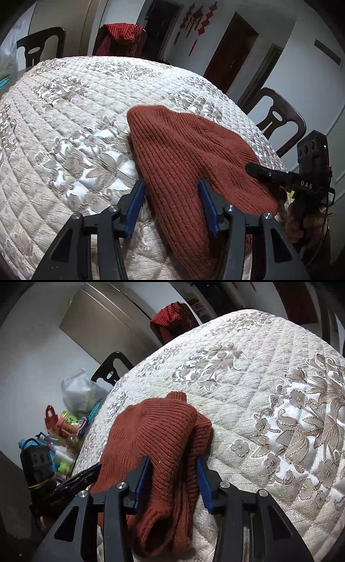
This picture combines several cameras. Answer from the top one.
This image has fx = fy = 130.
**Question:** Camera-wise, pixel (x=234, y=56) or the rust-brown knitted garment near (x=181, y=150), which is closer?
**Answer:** rust-brown knitted garment near (x=181, y=150)

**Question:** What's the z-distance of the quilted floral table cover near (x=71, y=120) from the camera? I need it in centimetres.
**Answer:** 15.6

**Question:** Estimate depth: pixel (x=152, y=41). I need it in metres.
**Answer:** 2.620

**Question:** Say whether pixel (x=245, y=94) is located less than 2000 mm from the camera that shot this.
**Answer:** No.

